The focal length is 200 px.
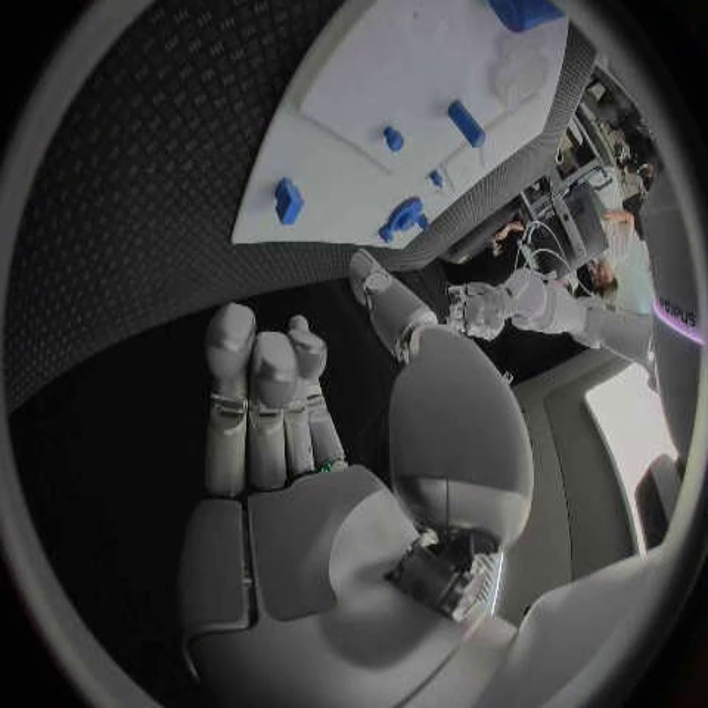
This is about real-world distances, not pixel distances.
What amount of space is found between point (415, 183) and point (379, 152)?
0.357 feet

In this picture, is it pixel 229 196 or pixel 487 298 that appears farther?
pixel 487 298

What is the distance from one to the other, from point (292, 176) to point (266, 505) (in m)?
0.171

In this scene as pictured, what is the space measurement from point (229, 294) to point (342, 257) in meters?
0.188

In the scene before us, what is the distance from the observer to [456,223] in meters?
0.481

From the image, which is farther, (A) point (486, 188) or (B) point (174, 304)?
(A) point (486, 188)

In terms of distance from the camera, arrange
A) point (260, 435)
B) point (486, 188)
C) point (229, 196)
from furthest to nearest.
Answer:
1. point (486, 188)
2. point (229, 196)
3. point (260, 435)

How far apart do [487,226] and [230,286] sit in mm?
1625

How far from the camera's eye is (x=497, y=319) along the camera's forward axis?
0.333 metres

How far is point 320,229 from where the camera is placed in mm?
217

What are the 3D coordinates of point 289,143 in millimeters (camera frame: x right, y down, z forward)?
(-39, -113, 102)

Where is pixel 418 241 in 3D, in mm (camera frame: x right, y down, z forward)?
(177, -229, 459)

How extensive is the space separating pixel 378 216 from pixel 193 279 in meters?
0.239

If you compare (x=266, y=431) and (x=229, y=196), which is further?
(x=229, y=196)

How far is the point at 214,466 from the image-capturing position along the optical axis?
0.224 feet

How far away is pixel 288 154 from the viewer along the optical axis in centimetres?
10.9

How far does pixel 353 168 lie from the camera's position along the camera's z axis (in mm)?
153

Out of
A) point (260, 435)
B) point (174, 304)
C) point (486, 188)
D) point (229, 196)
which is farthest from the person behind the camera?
point (486, 188)

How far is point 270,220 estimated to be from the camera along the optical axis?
0.159 metres

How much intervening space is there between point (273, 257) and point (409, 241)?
0.321m

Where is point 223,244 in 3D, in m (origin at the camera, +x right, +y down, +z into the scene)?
(-0.113, -0.080, 0.149)

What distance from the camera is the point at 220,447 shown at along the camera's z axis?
70mm

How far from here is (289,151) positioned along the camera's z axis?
107 millimetres
